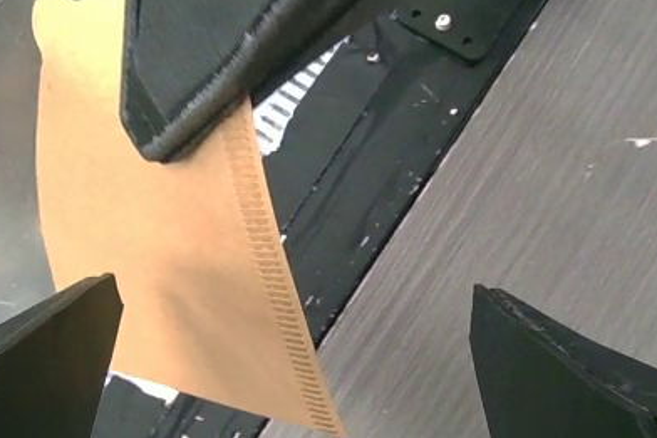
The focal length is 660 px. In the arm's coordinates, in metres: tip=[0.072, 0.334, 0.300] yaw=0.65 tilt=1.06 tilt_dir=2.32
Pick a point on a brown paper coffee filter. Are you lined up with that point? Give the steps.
Brown paper coffee filter: pixel (186, 235)
Where the gripper would land if it went straight down: (290, 301)
Offset right in the image: about -0.023 m
Offset up in the image: about 0.014 m
Image right, in the arm's axes = (cos(yaw), sin(yaw)) = (cos(0.65), sin(0.65)) = (0.796, 0.605)
Image up, in the arm's axes = (-sin(yaw), cos(yaw)) = (-0.605, 0.796)
Move = offset right * image right + offset up * image up = -0.023 * (0.796, 0.605) + 0.014 * (-0.605, 0.796) = (-0.027, -0.003) m
Goal = tip + move = (0.072, 0.334) + (-0.027, -0.003) = (0.045, 0.331) m
Distance to move = sqrt((-0.027)^2 + (-0.003)^2) = 0.027 m
Lined up (within 0.02 m)? 0.027 >= 0.02, so no
